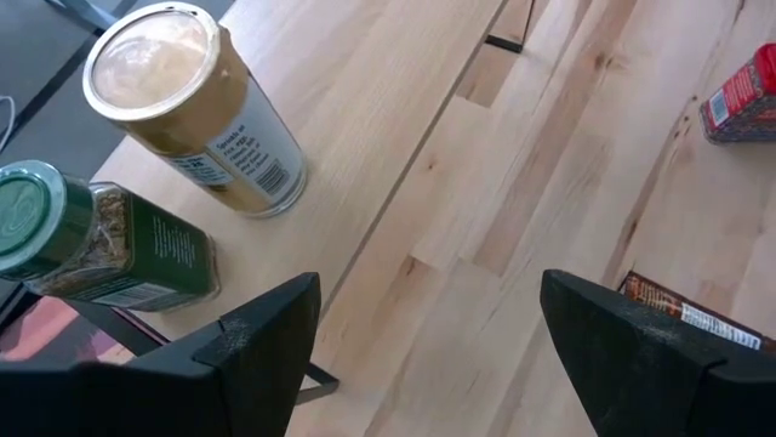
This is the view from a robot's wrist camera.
Depth-wise, along the approach, the green-lidded jar at (85, 237) lies in front of the fingers by four centimetres.
The end-effector-frame vertical offset from the gripper line to the tan-lidded jar at (194, 109) comes out to four centimetres up.
Ignoring sideways offset, the tan-lidded jar at (194, 109) is ahead of the fingertips along the gripper's axis by six centimetres.
